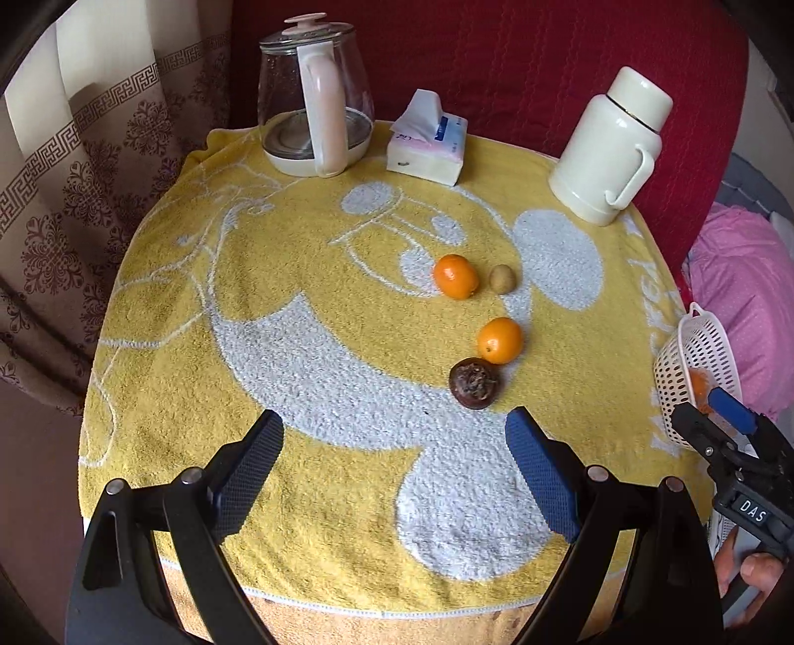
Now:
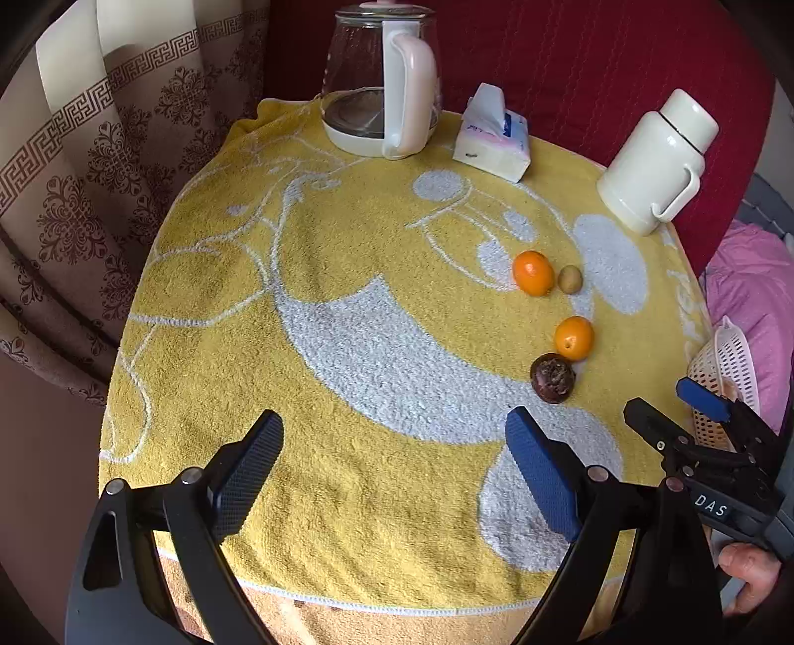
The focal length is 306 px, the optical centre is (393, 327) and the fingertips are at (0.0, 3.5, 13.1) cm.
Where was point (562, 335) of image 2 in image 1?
[484, 338]
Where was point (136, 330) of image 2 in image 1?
[104, 352]
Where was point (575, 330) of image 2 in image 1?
[497, 332]
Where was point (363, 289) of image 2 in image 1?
[286, 306]
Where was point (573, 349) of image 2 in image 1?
[496, 352]
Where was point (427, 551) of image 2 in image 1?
[344, 552]
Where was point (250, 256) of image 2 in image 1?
[193, 282]
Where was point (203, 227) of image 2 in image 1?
[157, 258]
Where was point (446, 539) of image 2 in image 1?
[362, 542]
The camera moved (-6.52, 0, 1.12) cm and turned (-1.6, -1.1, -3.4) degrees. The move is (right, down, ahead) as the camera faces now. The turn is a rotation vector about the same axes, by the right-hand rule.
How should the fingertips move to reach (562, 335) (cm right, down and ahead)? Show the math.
Match in image 1: (484, 338)
Lens distortion: too large to triangulate
Depth by eye: about 22.9 cm
Right of the camera: about 14.1 cm
Down from the camera: about 0.7 cm
From the fingertips = (right, down, depth) - fingertips = (14.1, 0.7, 22.9) - (0.0, 3.5, 13.1) = (14.1, -2.8, 9.8) cm
Between the fingers? no
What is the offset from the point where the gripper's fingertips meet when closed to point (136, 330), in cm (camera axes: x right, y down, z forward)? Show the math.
Match in image 1: (104, 352)
Lens distortion: too large to triangulate
Depth by eye: about 20.5 cm
Right of the camera: about -23.5 cm
Down from the camera: about 0.2 cm
From the fingertips = (right, down, depth) - fingertips = (-23.5, 0.2, 20.5) - (0.0, 3.5, 13.1) = (-23.5, -3.3, 7.4) cm
Between the fingers? no
